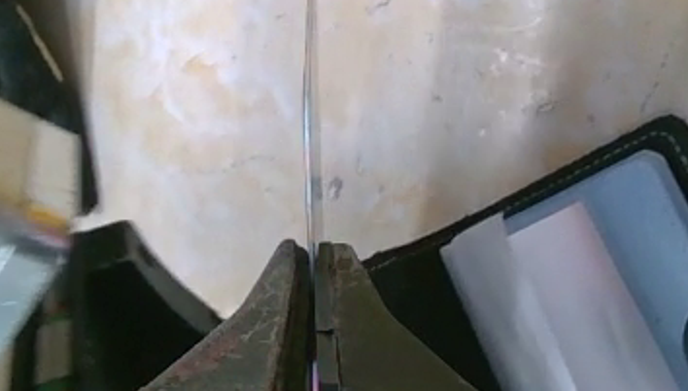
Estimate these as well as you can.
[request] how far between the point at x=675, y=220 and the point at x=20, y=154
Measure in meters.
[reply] Around 0.142 meters
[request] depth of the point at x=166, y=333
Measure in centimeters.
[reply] Around 21.4 centimeters
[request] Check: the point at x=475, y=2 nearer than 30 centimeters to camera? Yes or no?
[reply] Yes
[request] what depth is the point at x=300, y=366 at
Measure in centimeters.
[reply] Around 9.3 centimeters
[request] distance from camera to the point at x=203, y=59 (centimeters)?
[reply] Around 31.4 centimeters
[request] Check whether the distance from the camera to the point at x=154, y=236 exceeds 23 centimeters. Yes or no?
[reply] Yes
